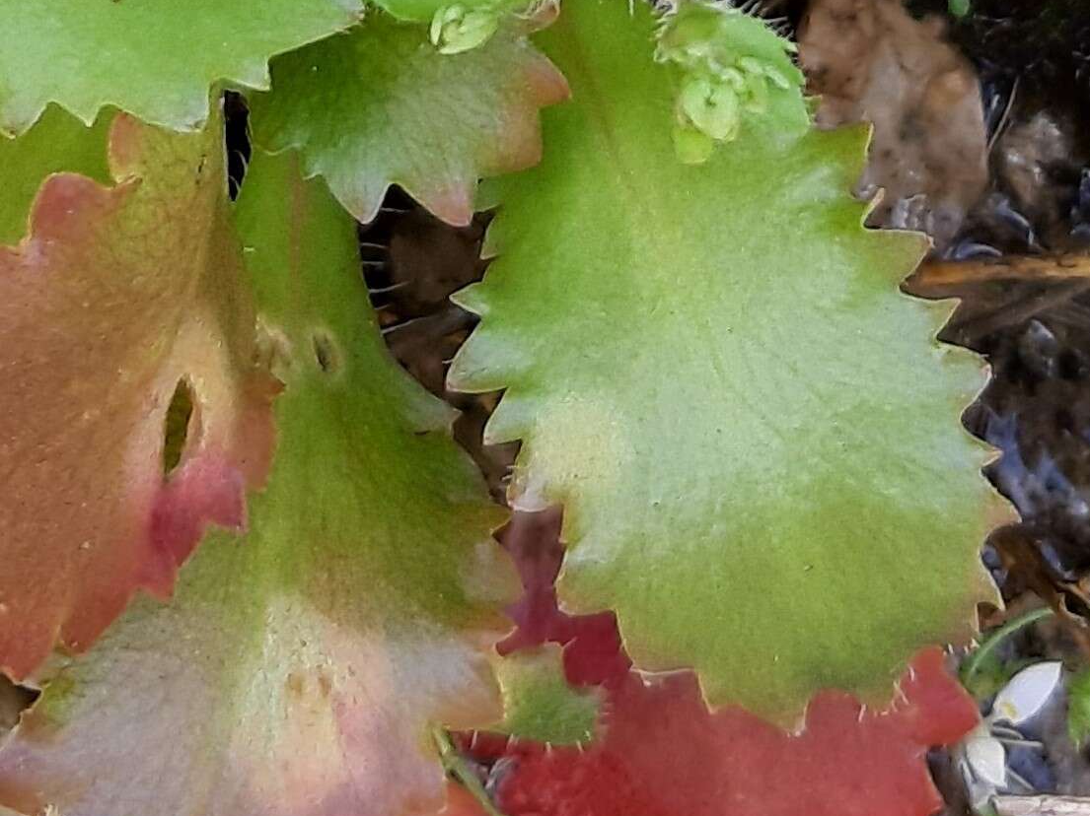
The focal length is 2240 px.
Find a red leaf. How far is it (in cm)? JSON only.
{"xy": [735, 786], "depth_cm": 13.5}
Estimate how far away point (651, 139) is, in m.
0.13
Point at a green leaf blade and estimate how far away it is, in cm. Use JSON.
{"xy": [726, 387], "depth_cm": 12.2}
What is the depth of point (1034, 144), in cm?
14.8
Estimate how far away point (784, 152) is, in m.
0.12
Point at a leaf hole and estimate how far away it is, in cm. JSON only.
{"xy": [177, 426], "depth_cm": 12.1}
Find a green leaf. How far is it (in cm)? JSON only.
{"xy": [406, 113], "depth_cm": 11.7}
